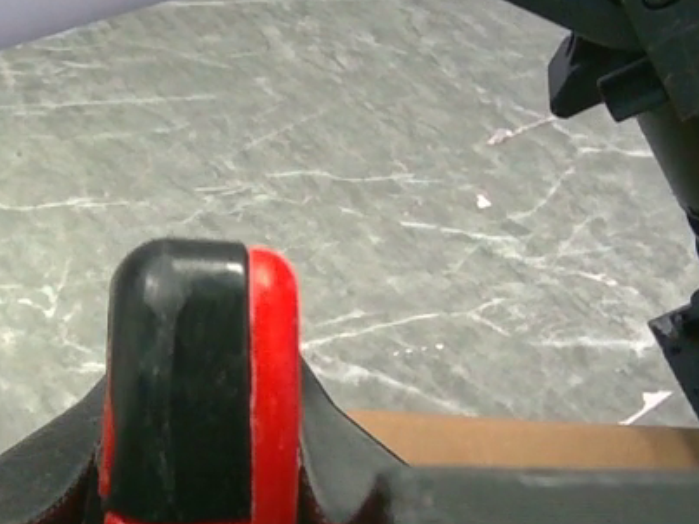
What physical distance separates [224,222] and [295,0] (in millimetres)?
277

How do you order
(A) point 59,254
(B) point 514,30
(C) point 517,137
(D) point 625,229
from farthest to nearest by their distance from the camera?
(B) point 514,30 > (C) point 517,137 > (D) point 625,229 > (A) point 59,254

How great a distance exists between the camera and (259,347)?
0.068m

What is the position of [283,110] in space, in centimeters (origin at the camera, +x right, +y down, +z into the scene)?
(-5.4, -12.1, 60.3)

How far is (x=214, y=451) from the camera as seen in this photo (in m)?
0.065

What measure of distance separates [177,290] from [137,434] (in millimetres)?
13

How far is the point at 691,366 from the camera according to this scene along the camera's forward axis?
255 mm

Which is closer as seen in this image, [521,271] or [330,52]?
[521,271]

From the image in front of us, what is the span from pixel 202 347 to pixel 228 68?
23.23 inches

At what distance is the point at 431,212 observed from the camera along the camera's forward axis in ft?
1.847

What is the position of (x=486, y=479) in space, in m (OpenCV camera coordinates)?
(0.006, 0.010, 0.035)

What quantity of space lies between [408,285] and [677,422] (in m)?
0.184

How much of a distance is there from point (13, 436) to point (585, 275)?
393 mm

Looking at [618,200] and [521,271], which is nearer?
[521,271]

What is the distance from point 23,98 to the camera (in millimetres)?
563

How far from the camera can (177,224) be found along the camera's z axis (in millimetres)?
515

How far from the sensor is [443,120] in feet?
2.056

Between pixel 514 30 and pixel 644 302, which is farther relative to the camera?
pixel 514 30

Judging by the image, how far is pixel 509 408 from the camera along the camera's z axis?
18.73 inches

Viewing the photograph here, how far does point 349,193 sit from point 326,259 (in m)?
0.065

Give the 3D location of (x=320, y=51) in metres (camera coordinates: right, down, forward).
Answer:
(-0.027, -0.182, 0.656)

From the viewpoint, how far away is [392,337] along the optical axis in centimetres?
49.1

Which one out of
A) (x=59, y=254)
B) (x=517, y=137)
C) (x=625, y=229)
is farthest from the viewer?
(x=517, y=137)
